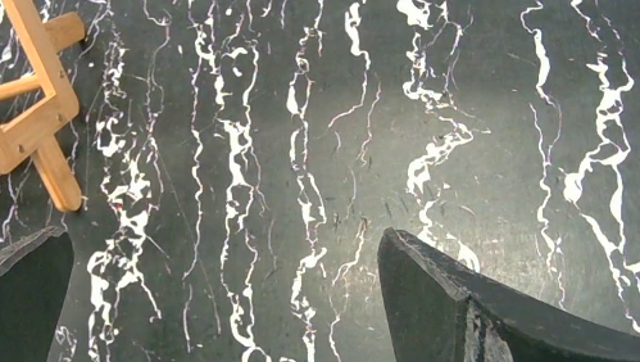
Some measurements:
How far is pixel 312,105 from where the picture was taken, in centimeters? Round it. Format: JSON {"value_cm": 48}
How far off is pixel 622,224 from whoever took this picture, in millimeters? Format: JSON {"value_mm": 402}
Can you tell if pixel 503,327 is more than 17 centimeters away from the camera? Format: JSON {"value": false}
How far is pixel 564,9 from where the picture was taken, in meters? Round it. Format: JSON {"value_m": 0.46}
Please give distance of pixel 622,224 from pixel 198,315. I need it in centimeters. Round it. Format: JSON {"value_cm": 32}
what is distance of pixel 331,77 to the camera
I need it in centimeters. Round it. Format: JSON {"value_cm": 48}
